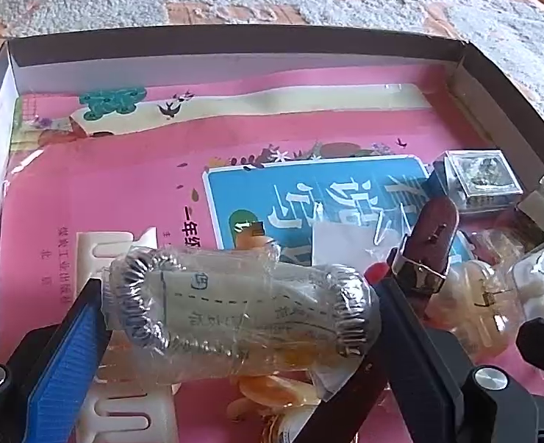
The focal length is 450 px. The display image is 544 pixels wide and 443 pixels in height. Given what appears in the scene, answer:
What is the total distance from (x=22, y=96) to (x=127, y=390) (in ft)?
0.597

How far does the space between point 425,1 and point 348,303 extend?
1.322 feet

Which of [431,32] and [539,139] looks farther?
[431,32]

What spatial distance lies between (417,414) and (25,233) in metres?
0.163

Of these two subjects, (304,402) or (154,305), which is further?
(304,402)

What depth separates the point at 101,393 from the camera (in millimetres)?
108

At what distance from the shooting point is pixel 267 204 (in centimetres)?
20.2

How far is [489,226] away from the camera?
225 millimetres

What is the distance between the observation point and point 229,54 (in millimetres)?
242

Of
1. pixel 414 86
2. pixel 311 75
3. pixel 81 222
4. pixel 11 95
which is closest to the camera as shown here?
pixel 81 222

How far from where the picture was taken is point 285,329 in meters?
0.108

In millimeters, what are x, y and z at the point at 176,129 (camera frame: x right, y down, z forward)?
(-48, -47, 223)

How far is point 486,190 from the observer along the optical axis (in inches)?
8.37

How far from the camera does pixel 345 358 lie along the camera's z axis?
0.111m

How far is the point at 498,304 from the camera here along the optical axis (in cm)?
15.4

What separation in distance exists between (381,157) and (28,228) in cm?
17.9

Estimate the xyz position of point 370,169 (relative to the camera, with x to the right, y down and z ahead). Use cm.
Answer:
(5.1, -2.6, 23.0)

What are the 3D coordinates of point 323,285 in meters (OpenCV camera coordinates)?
(0.013, 0.016, 0.112)

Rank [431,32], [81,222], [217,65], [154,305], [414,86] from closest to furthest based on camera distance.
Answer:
[154,305]
[81,222]
[217,65]
[414,86]
[431,32]

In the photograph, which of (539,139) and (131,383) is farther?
(539,139)

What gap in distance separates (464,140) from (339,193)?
0.368 ft

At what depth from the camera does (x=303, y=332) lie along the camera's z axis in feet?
0.356

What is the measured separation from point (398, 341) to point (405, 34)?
233 mm
